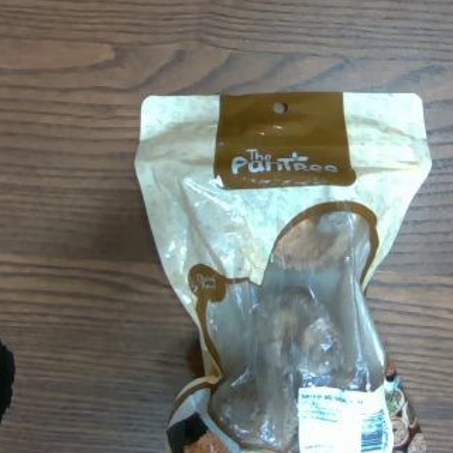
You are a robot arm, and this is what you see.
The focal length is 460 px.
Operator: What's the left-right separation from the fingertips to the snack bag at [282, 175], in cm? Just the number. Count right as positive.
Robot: 1.5
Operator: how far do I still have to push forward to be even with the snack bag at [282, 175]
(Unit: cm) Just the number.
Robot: 13.9
